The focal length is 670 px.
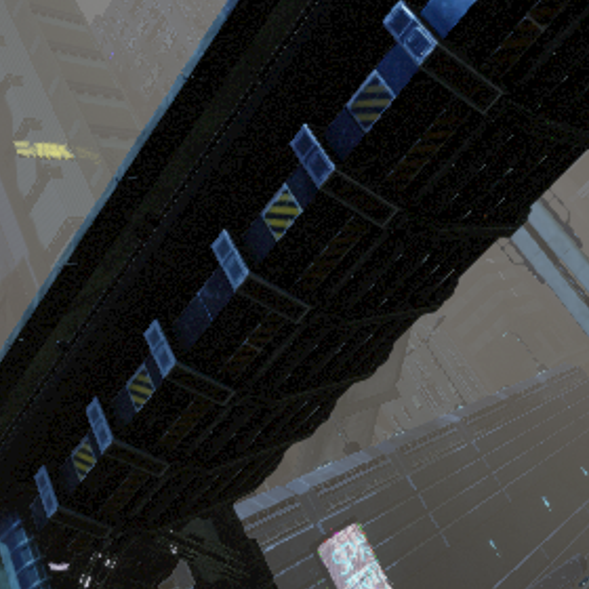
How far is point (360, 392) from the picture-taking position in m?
40.2

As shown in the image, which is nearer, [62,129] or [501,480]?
[501,480]

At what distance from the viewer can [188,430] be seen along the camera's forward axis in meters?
7.72

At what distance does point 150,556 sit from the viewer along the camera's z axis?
10165 millimetres

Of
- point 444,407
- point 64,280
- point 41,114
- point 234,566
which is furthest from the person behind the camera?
point 41,114

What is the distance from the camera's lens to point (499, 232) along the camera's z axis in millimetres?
6735

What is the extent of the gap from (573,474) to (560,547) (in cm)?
635

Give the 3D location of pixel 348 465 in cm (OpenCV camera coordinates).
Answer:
(282, 759, 3297)

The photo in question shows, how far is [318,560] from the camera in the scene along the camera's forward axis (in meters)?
27.8

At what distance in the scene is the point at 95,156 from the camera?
63585 mm

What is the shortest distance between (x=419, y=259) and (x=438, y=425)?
109ft

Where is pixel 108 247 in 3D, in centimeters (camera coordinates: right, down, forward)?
(-179, -55, 743)

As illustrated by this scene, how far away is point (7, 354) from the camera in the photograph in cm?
831

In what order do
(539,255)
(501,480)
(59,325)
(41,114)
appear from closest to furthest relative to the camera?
1. (59,325)
2. (539,255)
3. (501,480)
4. (41,114)

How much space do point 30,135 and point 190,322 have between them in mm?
63804

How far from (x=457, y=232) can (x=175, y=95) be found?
2.77 m

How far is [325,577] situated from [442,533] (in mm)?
7370

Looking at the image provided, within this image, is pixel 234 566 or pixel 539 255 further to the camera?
pixel 539 255

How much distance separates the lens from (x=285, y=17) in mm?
5733

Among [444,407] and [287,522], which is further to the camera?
[444,407]

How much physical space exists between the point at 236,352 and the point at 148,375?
1.12 meters

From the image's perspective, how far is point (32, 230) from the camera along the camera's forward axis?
214ft

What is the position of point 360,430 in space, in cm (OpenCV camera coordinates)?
(446, 797, 4331)
